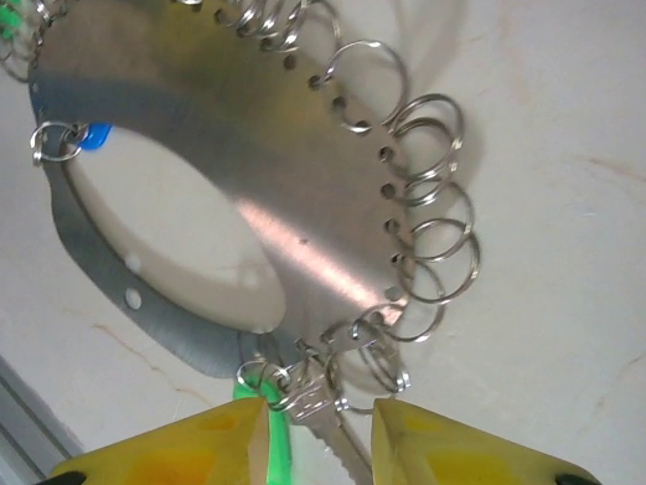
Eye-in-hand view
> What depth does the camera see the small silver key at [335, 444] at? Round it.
I'd say 16 cm.
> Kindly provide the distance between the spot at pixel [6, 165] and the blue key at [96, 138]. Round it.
Somewhere around 6 cm.
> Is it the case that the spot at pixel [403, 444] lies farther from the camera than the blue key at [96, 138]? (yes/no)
No.
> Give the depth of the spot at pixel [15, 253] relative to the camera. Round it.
22 cm, roughly.
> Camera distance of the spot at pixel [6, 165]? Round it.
21 cm, roughly.
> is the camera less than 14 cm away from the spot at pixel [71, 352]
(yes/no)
No.
